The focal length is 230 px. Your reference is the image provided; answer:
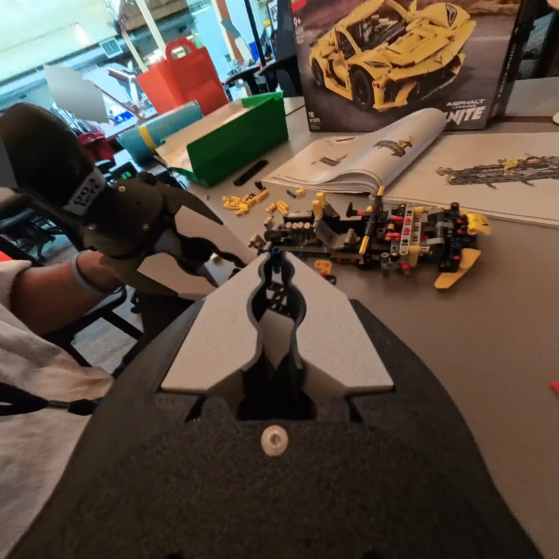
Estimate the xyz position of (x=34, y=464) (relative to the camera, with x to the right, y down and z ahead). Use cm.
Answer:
(-18.4, 13.9, 17.6)

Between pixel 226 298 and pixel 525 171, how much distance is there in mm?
381

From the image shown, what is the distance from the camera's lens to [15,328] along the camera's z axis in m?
0.24

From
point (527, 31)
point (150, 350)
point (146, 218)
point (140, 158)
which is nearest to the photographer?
point (150, 350)

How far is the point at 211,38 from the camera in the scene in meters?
4.54

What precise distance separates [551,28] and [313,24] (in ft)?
5.78

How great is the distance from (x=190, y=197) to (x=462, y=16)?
43.3 cm

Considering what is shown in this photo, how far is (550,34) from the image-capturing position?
123.0 cm

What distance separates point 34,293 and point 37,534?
384 millimetres

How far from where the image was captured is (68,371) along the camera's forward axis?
0.836 ft

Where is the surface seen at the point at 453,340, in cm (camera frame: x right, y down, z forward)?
(13.4, 4.7, 18.1)

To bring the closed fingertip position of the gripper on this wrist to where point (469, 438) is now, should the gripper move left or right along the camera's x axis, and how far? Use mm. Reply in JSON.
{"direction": "right", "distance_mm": 44}

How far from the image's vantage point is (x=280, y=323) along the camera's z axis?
0.24 m

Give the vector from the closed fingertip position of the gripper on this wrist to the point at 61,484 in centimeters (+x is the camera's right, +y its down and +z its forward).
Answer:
(-4.2, 5.6, -10.6)

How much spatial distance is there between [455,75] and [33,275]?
0.66 metres

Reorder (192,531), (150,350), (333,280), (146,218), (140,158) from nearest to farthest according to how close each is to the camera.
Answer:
(192,531)
(150,350)
(146,218)
(333,280)
(140,158)

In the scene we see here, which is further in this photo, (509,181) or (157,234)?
(509,181)

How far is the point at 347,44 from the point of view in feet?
1.40

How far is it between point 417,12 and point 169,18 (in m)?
6.89

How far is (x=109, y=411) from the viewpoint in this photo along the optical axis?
0.06 metres

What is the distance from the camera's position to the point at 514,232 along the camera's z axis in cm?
22.8

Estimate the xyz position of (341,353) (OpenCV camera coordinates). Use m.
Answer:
(0.019, 0.023, 0.073)

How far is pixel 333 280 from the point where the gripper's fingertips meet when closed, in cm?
11.8

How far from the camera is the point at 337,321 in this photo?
8.5 cm

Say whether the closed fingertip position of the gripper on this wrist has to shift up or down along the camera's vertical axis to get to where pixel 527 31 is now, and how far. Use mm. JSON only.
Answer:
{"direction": "up", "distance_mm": 311}

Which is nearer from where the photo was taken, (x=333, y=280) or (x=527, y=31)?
(x=333, y=280)
